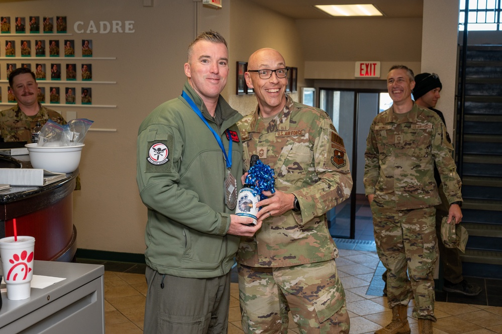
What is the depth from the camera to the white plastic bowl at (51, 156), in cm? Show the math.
Edges: (25, 145), (83, 146)
Real size parallel to the image plane ≈ 33.0 cm
Size in pixels = √((83 - 25)² + (146 - 145)²) = 58 px
Focal length ≈ 530 px
Depth = focal length · real size / size in pixels = 530 · 33.0 / 58 = 301.6 cm
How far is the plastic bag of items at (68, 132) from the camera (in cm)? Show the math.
Edges: (37, 144), (93, 121)
Real size parallel to the image plane ≈ 35.3 cm
Size in pixels = √((93 - 37)² + (144 - 121)²) = 61 px
Depth = focal length · real size / size in pixels = 530 · 35.3 / 61 = 306.7 cm
